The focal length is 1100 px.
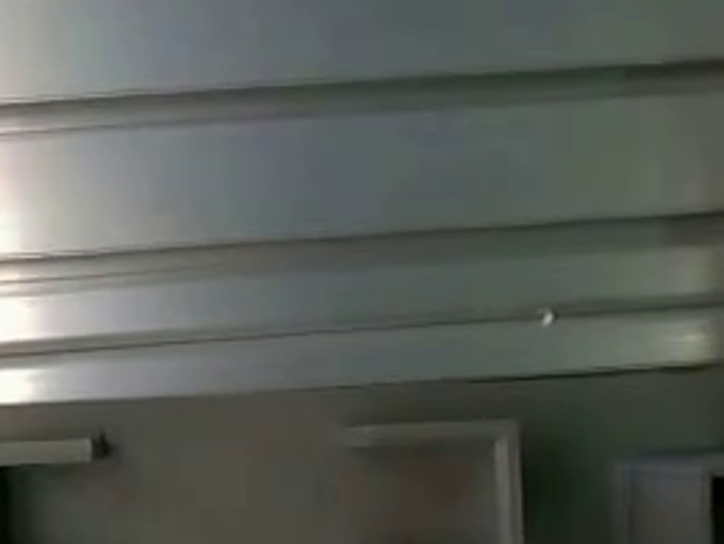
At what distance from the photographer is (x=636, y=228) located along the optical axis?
305mm

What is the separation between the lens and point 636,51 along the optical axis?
30.9cm

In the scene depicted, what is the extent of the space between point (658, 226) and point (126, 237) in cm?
13.9

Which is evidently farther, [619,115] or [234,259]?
[619,115]

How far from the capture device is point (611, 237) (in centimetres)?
30.4

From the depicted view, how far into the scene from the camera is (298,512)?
273mm

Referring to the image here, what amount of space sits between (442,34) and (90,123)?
0.094m

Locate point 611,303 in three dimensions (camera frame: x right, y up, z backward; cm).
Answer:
(6.4, -0.9, -30.1)

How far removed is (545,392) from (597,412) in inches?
0.57

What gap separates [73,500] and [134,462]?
1.8 centimetres

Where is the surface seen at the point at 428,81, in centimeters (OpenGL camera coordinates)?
(1.6, 4.8, -30.0)

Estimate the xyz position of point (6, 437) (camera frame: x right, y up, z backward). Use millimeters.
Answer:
(-88, -40, -263)

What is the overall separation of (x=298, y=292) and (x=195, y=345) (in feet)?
0.097

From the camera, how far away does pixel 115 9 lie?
0.288 metres

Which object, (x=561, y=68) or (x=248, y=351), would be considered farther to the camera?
(x=561, y=68)

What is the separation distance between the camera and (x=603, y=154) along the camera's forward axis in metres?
0.305

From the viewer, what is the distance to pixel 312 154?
0.292m

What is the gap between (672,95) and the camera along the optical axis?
0.310 m

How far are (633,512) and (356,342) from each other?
81mm

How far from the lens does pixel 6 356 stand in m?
0.271

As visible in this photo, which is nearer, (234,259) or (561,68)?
(234,259)
